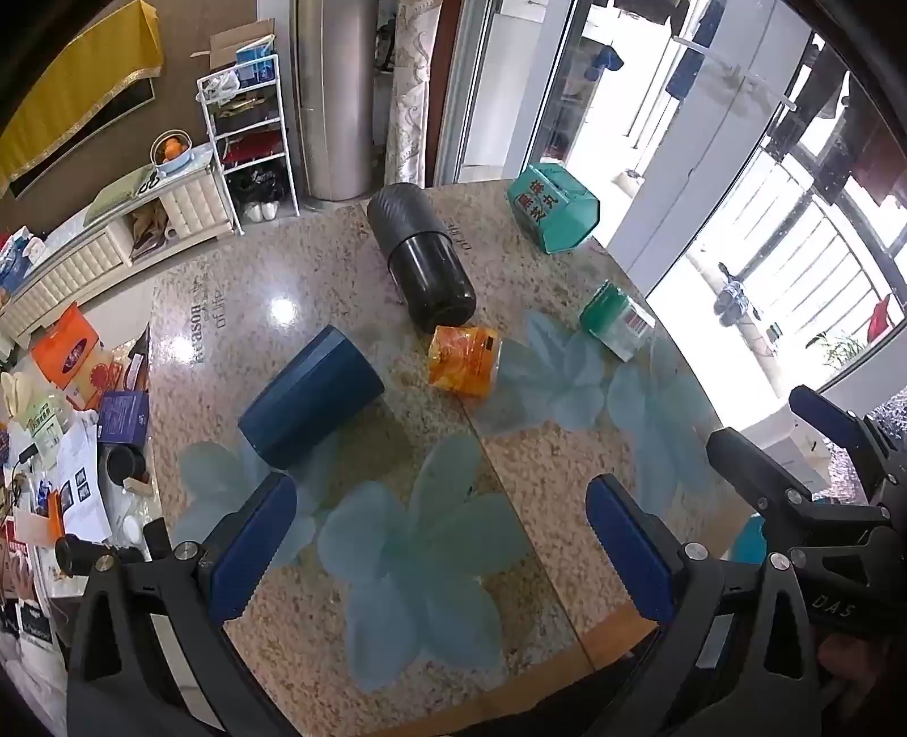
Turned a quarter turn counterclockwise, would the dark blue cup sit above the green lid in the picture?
no
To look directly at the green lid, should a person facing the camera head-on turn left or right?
left
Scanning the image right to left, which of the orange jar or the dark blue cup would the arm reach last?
the dark blue cup
